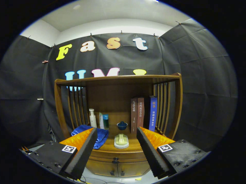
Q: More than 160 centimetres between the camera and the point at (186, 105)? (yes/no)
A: no
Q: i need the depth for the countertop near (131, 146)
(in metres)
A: 0.337 metres
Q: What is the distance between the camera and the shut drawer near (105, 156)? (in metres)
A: 0.296 metres
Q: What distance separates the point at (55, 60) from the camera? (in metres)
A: 0.927 metres
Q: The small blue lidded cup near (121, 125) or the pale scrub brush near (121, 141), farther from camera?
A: the small blue lidded cup
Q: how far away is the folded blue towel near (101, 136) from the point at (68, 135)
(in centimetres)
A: 18.5 centimetres
